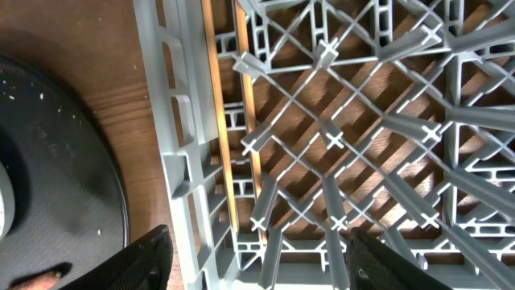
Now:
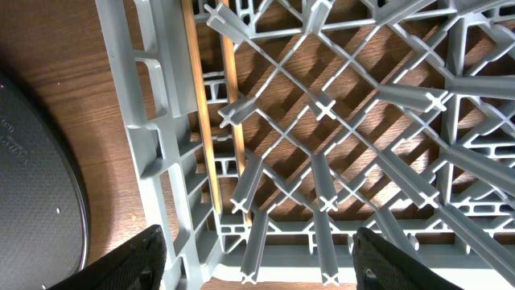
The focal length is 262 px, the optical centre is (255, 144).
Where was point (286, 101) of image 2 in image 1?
[298, 127]
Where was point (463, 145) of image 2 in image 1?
[465, 169]
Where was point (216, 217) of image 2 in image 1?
[233, 235]
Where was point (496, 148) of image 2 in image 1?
[497, 172]
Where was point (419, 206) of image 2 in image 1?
[422, 226]
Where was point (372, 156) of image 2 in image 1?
[380, 179]
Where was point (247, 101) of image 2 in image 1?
[264, 130]
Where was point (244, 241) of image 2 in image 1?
[259, 258]
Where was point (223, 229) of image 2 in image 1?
[239, 247]
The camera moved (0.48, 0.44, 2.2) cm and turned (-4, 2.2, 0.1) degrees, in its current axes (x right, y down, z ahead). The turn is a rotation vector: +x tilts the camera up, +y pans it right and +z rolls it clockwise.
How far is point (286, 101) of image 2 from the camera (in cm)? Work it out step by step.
Match in image 1: (298, 127)
Lens distortion: small
With the camera's turn undone = (298, 127) rotated by (4, -2.2, -0.1) degrees = (288, 109)
Disparity in y = 109 − 101 = 8 px, too small to triangulate
Depth ≈ 22.8 cm
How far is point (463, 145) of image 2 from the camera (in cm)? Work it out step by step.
Match in image 1: (465, 169)
Lens distortion: small
With the camera's turn undone = (465, 169) rotated by (4, -2.2, -0.1) degrees = (448, 150)
Disparity in x = 448 − 463 = -15 px
Pixels from centre = 448 − 255 = 193 px
Depth = (focal length × move right − pixels from centre × move ahead) / disparity = (262 × 0.48 − 193 × 2.2) / (-15) = (125.76 − 424.6) / (-15) = -298.84 / (-15) = 19.9 cm
